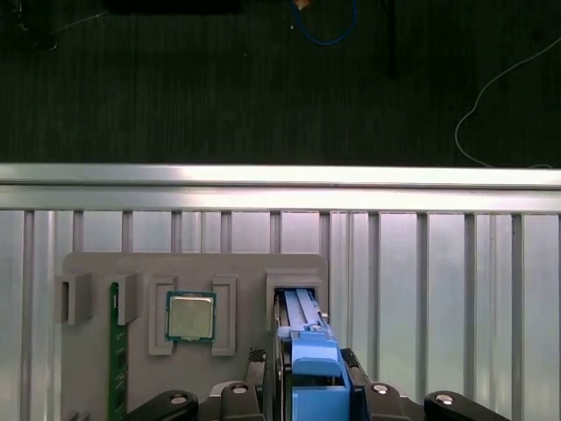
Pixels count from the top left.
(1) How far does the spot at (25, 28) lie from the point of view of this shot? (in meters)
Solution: That's 0.977 m.
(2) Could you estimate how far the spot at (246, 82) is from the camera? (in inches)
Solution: It's about 43.4 in away.
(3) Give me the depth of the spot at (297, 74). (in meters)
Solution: It's roughly 1.108 m from the lens.
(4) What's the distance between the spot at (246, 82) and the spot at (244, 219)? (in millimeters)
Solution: Approximately 928 mm.
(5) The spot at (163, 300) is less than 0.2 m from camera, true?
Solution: No
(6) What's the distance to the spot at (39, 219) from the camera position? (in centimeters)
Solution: I'd say 27.4 cm.
